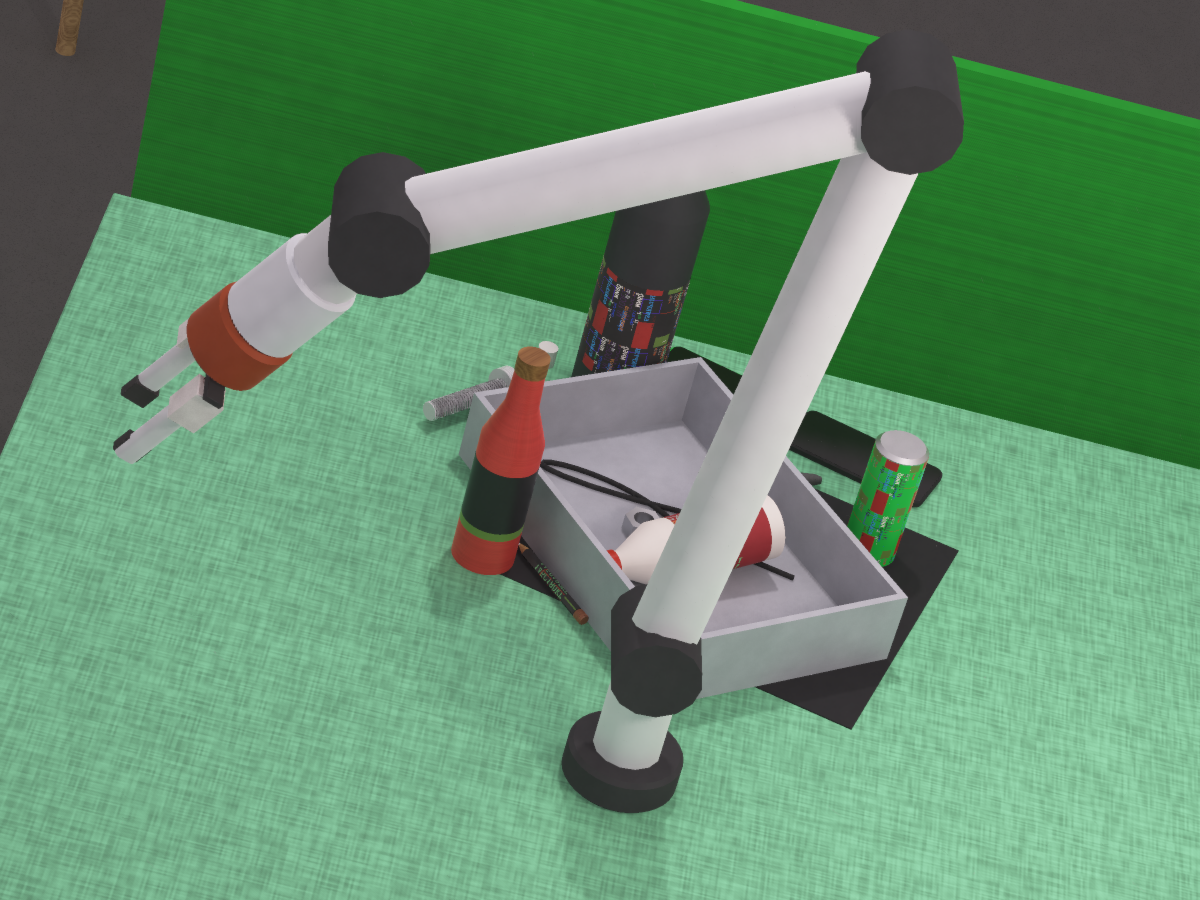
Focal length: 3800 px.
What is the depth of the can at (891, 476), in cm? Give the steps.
Actual size ≈ 12.1 cm
Edges: (867, 549), (907, 432)
Size in the image = sqrt((907 - 867)^2 + (549 - 432)^2) = 124 px
Depth = focal length * actual size / size in the image = 3800 * 12.1 / 124 = 370.8 cm
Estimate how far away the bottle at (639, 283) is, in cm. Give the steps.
Actual size ≈ 8.7 cm
Edges: (599, 273), (685, 296)
Size in the image = sqrt((685 - 599)^2 + (296 - 273)^2) = 89 px
Depth = focal length * actual size / size in the image = 3800 * 8.7 / 89 = 371.5 cm
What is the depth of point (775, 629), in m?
3.446
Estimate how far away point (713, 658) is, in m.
3.426
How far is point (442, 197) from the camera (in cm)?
291.5
